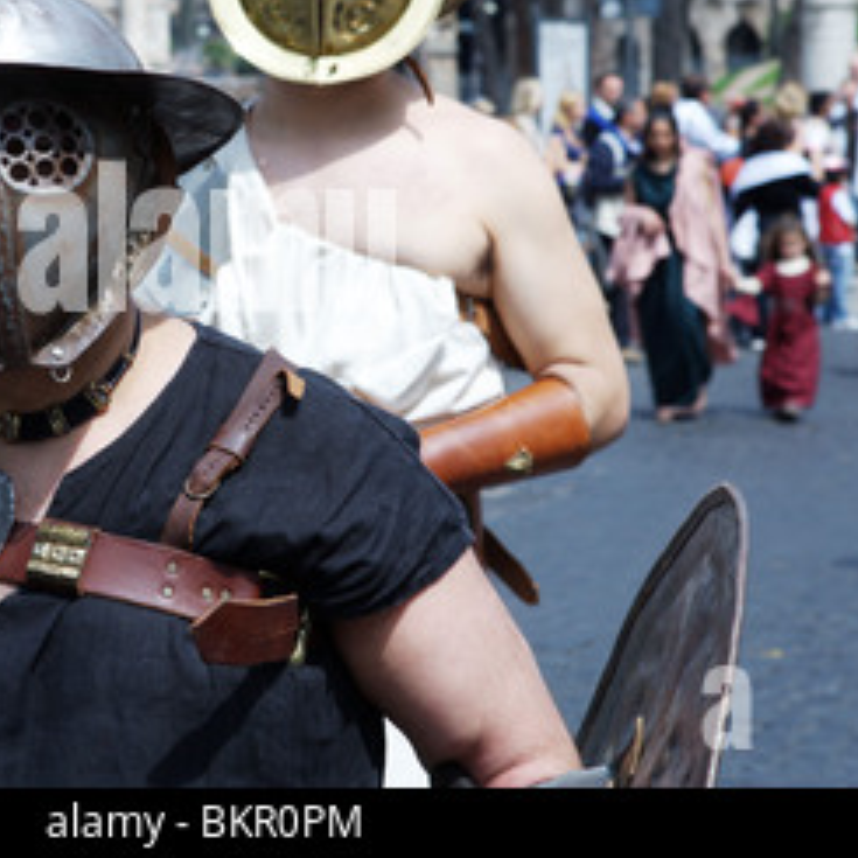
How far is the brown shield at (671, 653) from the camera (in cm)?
191.7
